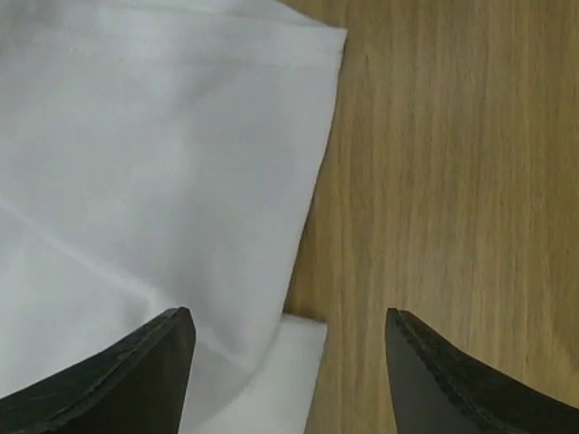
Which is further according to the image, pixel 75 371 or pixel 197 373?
pixel 197 373

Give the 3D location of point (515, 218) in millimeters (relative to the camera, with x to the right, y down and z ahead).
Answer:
(93, 1, 216)

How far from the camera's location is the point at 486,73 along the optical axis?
0.210 metres

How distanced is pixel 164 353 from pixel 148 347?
0.011 meters

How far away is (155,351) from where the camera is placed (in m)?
0.113

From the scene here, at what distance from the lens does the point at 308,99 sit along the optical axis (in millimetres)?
210

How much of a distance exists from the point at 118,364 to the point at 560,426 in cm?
7.5

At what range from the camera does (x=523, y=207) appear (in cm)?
21.6

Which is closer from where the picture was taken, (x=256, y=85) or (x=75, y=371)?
(x=75, y=371)

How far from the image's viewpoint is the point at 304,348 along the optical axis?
0.220 meters

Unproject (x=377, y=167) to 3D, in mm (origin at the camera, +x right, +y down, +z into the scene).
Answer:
(35, -19, 214)

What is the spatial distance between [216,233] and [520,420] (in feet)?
0.525

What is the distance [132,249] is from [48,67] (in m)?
0.075

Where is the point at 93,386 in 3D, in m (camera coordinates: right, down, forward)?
(-0.033, 0.029, 0.089)

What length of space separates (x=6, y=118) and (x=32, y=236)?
0.150 feet

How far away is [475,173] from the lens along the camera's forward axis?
21.4 centimetres

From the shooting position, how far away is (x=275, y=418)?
22.4 centimetres

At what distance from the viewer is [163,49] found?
0.209m

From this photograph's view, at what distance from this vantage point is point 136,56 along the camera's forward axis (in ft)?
0.685

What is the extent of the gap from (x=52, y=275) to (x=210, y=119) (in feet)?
0.293
